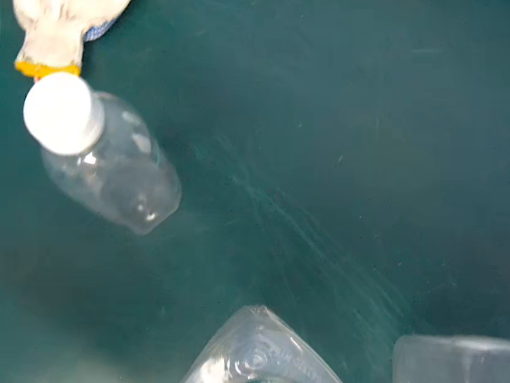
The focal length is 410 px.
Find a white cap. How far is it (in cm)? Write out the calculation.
Pixel: (63, 108)
Opposite edges: (36, 139), (90, 88)
Apparent size = √((90 − 36)² + (139 − 88)²) = 74 px
Physical size ≈ 4.1 cm
Distance from the camera = focal length × physical size ÷ apparent size = 410 × 4.1 ÷ 74 = 22.7 cm
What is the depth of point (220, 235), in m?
0.384
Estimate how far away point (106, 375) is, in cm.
36.0
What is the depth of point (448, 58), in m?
0.419
